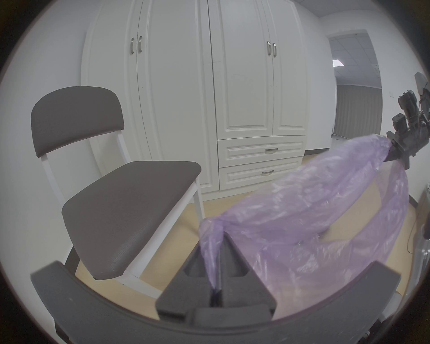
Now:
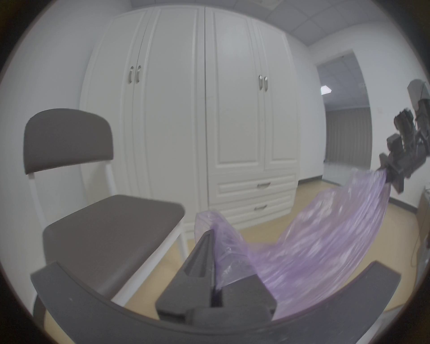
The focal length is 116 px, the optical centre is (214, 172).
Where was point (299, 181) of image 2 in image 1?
[306, 151]
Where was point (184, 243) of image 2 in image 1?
[200, 201]
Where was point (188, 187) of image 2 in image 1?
[199, 151]
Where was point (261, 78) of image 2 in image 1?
[270, 44]
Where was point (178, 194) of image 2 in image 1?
[189, 159]
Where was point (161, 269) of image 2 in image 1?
[176, 230]
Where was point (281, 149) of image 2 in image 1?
[289, 115]
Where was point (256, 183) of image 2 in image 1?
[264, 148]
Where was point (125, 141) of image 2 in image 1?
[134, 111]
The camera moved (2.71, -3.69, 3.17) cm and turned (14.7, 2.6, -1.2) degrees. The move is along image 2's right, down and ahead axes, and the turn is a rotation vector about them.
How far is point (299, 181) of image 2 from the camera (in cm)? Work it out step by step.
Same point in image 1: (306, 151)
Lens distortion: too large to triangulate
Depth ≈ 167.2 cm
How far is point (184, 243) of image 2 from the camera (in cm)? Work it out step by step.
Same point in image 1: (200, 201)
Lens distortion: too large to triangulate
Depth ≈ 36.2 cm
